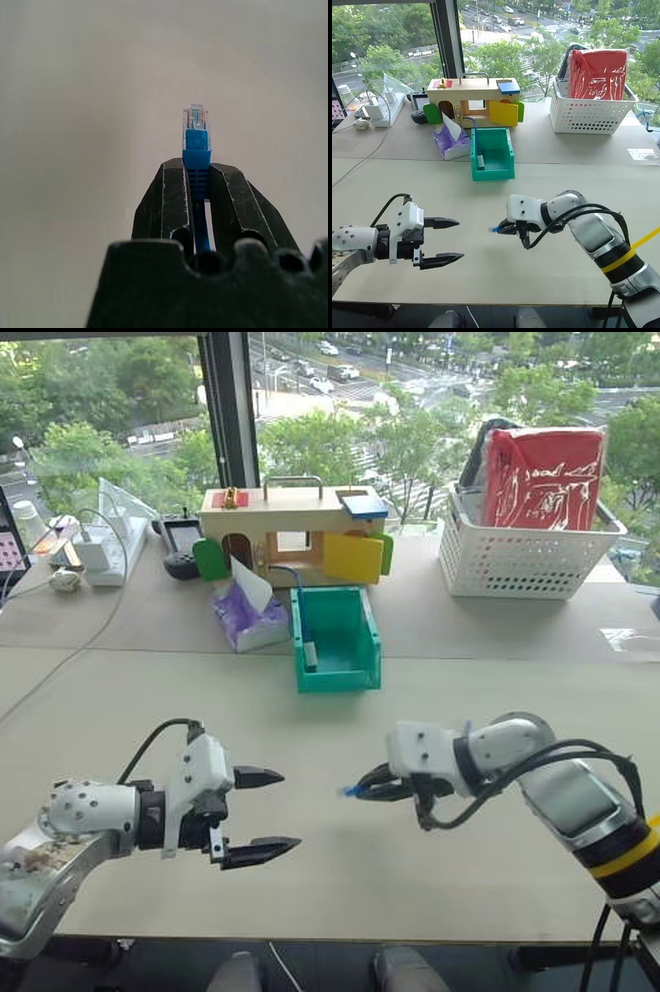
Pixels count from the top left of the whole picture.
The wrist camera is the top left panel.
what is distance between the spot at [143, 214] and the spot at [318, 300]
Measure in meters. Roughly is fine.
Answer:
0.04 m
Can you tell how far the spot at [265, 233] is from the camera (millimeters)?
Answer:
Close to 60 mm.
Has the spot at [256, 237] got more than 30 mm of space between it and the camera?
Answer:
Yes.
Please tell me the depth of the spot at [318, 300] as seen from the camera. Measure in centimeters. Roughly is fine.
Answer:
That's 5 cm.
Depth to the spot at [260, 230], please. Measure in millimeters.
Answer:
Roughly 61 mm from the viewpoint.
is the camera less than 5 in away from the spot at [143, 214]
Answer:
Yes.
